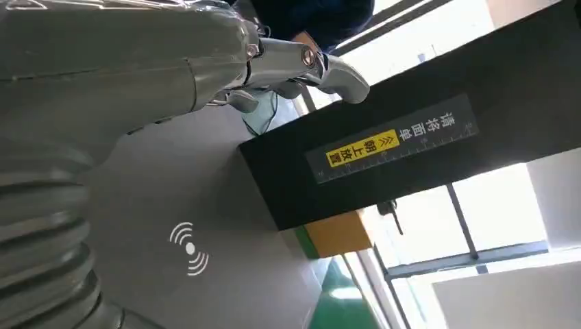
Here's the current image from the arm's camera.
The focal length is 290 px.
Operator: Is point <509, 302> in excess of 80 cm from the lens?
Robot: yep
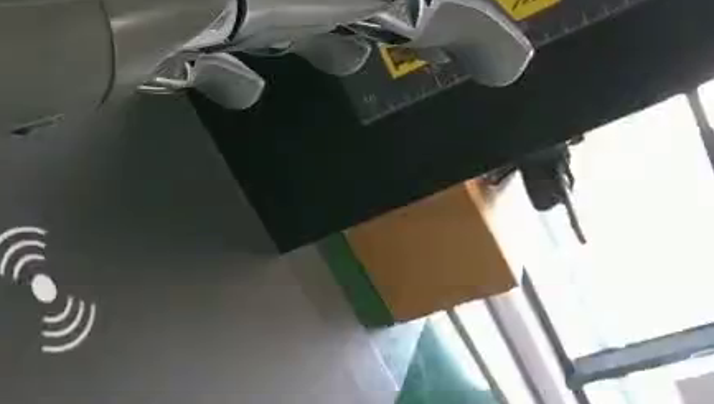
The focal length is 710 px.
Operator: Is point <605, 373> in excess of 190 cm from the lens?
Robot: yep
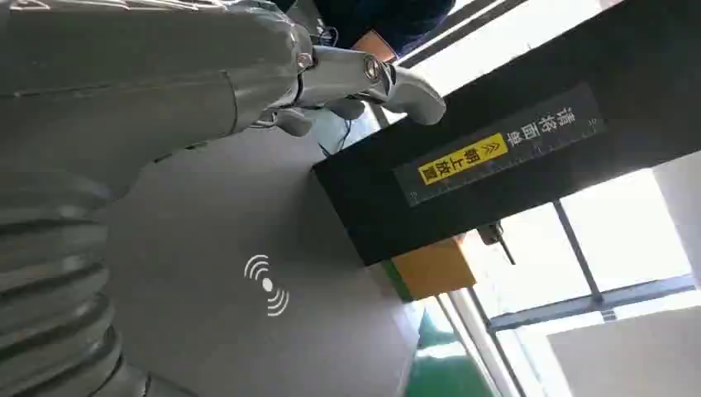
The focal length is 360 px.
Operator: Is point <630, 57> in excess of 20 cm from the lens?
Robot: yep
